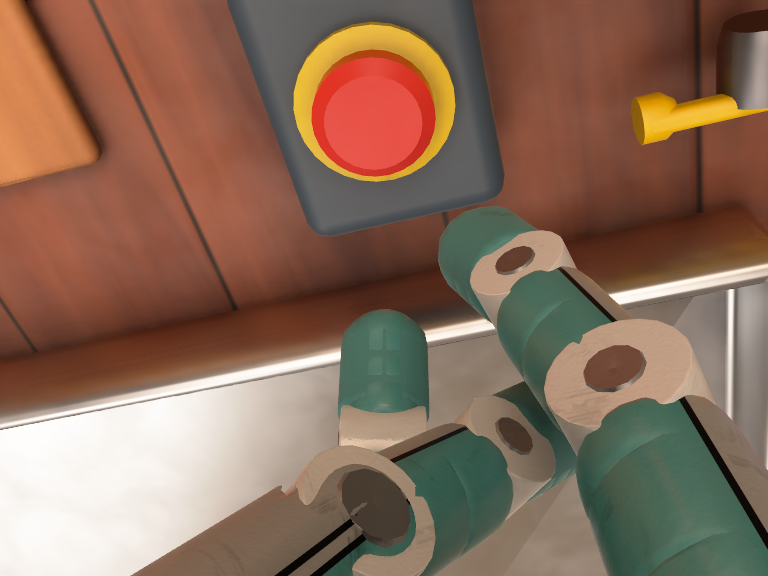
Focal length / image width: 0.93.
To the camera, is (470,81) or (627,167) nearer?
(470,81)

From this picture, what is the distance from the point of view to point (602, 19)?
0.810ft

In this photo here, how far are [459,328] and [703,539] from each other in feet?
0.678

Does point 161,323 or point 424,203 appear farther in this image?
point 161,323

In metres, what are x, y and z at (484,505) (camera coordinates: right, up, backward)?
(0.013, -0.029, -0.095)

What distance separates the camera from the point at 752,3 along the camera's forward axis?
0.243m

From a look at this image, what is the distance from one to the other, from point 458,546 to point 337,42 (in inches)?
6.06

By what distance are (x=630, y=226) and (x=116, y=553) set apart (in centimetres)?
32.4

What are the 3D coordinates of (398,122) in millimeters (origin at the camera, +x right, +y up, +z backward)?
(4, 47, -204)

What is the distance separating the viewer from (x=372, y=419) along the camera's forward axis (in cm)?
13.4

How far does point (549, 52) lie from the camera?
0.254 m

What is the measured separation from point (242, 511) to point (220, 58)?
0.213 meters

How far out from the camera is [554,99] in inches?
10.36

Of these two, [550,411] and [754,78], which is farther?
[754,78]

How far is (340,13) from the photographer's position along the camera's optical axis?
0.204m

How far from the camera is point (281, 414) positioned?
0.339 m

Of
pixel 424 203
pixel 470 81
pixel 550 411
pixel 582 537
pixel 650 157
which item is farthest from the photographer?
pixel 582 537

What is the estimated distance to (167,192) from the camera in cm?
28.7

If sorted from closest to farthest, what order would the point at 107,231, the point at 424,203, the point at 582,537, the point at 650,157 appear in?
the point at 424,203, the point at 650,157, the point at 107,231, the point at 582,537

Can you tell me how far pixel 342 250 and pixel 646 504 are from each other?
0.241 m

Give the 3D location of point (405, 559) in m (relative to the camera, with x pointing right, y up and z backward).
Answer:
(0.002, -0.030, -0.079)

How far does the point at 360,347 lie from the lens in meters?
0.143
